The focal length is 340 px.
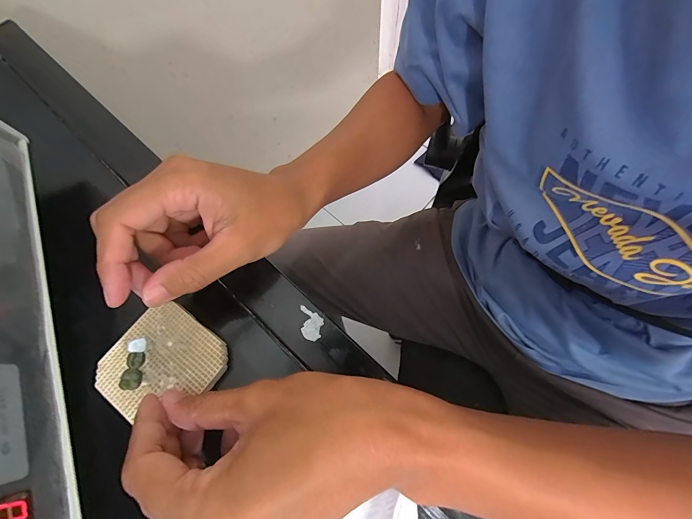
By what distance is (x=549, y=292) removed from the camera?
34.8 centimetres

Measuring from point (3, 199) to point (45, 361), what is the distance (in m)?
0.111

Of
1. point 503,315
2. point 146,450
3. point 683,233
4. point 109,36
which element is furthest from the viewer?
point 109,36

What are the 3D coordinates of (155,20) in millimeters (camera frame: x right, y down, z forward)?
(-296, -372, 524)

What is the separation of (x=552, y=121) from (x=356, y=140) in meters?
0.145

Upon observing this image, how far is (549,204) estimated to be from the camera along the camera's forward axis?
28.4 cm

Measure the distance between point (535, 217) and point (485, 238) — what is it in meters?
0.120

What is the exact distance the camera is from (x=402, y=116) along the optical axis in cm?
34.4

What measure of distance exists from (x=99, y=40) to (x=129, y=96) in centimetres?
8.9

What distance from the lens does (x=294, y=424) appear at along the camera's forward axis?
0.473 ft

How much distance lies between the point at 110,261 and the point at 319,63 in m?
0.856

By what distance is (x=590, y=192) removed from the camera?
8.97 inches

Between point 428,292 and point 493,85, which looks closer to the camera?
point 493,85

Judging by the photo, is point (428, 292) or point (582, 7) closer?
point (582, 7)

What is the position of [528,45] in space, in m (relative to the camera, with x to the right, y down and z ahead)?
(0.117, -0.137, 0.216)

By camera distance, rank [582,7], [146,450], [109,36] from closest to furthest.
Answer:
[146,450] → [582,7] → [109,36]

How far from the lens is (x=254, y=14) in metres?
0.650

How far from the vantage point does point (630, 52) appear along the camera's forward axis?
16.5 centimetres

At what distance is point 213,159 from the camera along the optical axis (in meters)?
0.835

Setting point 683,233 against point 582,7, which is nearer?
point 582,7

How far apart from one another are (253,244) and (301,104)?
0.815m

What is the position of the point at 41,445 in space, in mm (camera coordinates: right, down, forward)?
(-152, 93, 168)

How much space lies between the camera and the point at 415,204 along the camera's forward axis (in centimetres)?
107.8
